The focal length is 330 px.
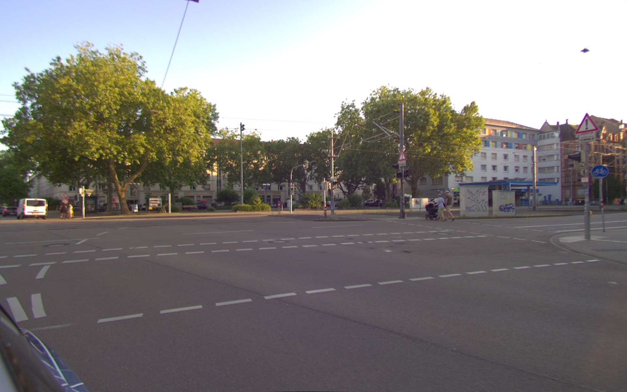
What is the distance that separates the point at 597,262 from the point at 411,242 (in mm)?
4779

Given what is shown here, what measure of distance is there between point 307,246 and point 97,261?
5710 mm

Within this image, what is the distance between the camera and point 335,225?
697 inches

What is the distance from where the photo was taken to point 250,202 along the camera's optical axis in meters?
50.1

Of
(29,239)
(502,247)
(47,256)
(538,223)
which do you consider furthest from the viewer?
(538,223)

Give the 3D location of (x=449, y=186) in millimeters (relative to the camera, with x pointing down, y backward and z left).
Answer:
(-1900, -72154, -31300)

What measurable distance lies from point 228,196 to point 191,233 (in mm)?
44704

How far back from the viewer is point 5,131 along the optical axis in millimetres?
32412

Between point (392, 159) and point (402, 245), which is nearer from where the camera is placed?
point (402, 245)

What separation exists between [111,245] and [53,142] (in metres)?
34.2

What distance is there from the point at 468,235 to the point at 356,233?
4564mm

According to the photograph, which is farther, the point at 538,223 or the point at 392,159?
the point at 392,159

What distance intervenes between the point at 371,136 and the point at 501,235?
4428cm

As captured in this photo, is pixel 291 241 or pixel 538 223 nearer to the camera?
pixel 291 241

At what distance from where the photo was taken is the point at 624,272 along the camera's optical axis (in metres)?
6.70

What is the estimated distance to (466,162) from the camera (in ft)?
162

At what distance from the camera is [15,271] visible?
23.6 feet

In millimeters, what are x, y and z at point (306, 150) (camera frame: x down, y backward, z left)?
(-10074, -76630, 570)

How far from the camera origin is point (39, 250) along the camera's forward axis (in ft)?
33.6

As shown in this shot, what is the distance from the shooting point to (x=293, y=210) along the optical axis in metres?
46.1

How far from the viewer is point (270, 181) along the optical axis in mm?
70106

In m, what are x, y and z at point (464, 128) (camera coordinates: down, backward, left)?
(-10.09, -51.21, -24.50)

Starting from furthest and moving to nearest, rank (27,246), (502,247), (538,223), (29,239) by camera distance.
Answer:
(538,223) → (29,239) → (27,246) → (502,247)
